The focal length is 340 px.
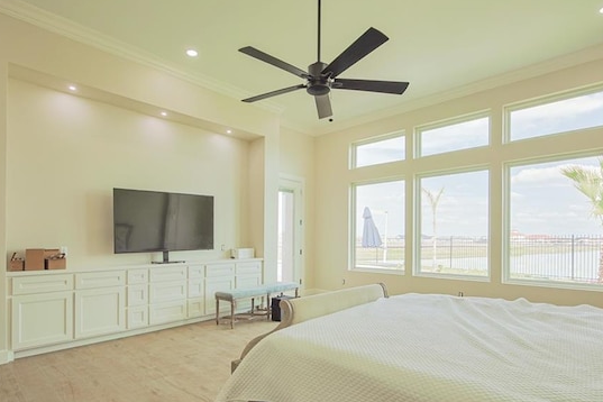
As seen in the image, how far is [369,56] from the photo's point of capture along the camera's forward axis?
4.31 meters

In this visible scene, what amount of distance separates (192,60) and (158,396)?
3868 millimetres

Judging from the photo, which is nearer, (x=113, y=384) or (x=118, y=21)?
(x=113, y=384)

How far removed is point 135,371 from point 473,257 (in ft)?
15.2

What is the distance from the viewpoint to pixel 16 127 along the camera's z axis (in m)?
3.79

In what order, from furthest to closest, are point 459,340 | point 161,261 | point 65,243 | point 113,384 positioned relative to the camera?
1. point 161,261
2. point 65,243
3. point 113,384
4. point 459,340

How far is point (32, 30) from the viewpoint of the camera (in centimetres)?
363

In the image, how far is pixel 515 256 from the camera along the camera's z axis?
15.5 feet

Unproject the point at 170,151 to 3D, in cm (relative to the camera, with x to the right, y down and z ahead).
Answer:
(-193, -73, 509)

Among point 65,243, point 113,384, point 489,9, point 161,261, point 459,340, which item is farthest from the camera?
point 161,261

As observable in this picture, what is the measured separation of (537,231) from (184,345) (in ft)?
15.5

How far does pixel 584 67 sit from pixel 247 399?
526 cm

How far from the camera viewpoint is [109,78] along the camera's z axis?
416 cm

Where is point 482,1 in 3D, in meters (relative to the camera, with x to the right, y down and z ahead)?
(1.74, -1.91, 3.31)

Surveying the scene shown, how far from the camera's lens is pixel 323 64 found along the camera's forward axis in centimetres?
281

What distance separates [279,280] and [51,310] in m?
3.67

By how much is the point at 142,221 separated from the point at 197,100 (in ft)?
6.21

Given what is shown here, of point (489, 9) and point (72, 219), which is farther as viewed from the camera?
point (72, 219)

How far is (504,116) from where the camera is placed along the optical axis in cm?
489

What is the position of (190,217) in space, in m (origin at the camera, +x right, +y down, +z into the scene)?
(-1.64, 0.25, 5.07)

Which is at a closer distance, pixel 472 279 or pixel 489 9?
pixel 489 9

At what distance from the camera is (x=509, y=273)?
473cm

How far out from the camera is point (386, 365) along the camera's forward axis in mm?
1421
